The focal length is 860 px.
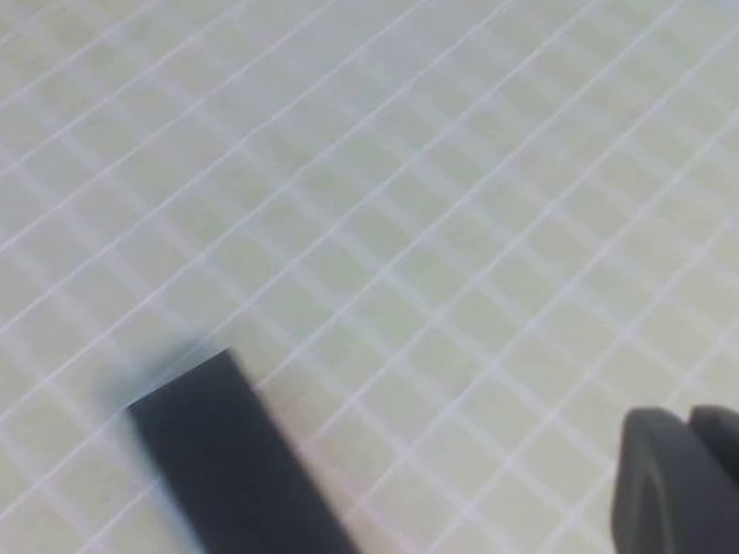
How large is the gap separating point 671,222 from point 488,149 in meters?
0.14

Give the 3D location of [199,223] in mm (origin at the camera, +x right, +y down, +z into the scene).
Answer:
(-117, -37, 595)

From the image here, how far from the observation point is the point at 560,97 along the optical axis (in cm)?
65.7

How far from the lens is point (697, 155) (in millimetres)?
635

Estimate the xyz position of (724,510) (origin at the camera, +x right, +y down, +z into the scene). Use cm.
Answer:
(3.6, 2.4, 8.7)

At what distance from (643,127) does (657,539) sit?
0.59m

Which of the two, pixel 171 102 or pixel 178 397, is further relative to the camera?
pixel 171 102

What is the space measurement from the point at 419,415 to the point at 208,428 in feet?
0.44

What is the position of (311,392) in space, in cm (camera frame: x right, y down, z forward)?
(-3.6, 7.3, 53.8)

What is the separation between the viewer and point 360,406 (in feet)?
1.75

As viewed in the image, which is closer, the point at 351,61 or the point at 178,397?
the point at 178,397

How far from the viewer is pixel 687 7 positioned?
702 millimetres

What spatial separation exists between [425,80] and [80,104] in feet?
0.84

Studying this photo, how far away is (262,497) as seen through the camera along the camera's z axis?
1.517 ft

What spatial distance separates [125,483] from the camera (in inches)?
19.92

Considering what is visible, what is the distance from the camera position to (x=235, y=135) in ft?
2.07

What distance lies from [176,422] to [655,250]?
34.0 centimetres

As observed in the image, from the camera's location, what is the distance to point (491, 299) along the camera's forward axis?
0.57m

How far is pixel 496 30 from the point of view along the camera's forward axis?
2.249ft

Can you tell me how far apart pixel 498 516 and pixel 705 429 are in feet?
1.37

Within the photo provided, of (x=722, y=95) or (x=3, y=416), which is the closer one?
(x=3, y=416)
